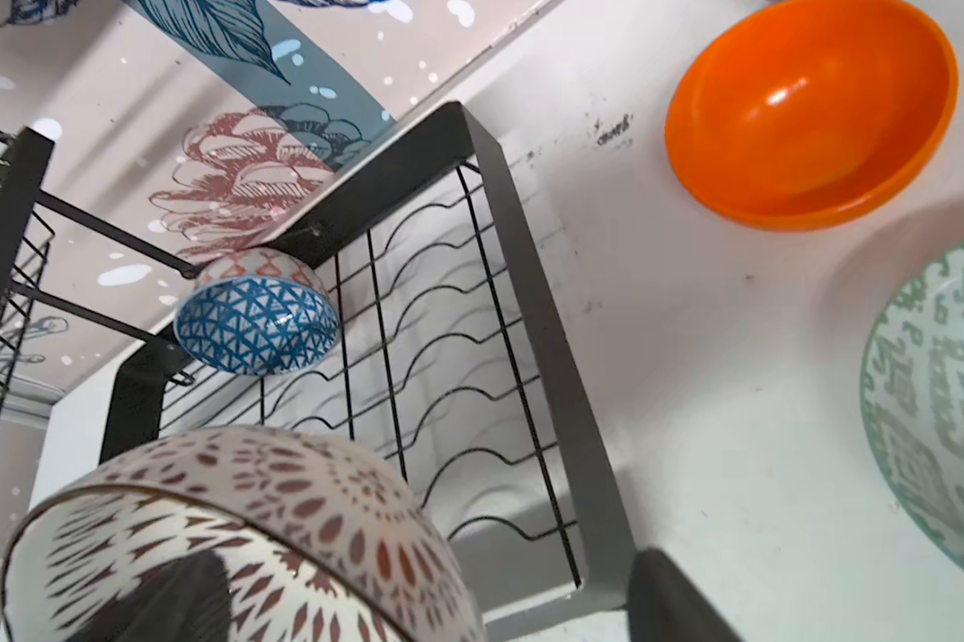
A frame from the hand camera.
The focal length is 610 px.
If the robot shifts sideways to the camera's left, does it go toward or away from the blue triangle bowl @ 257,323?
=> toward
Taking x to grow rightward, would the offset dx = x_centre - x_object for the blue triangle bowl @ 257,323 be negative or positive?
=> positive
